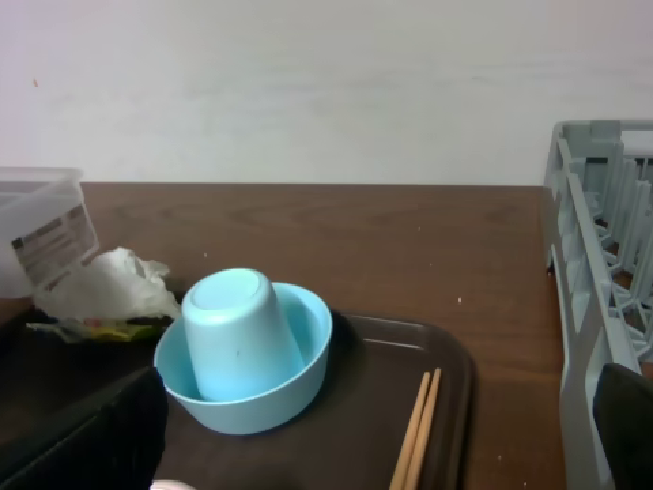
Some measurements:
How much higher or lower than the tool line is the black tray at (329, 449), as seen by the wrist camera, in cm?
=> 16.0 centimetres down in the tool frame.
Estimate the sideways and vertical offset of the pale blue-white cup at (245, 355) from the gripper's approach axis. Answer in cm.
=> Shift 7.6 centimetres left and 10.1 centimetres down.
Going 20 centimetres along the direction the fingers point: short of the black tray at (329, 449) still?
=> Nope.
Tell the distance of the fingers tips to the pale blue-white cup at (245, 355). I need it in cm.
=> approx 19.0 centimetres
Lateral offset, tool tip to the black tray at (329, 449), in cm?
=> Approximately 2.6 centimetres left.
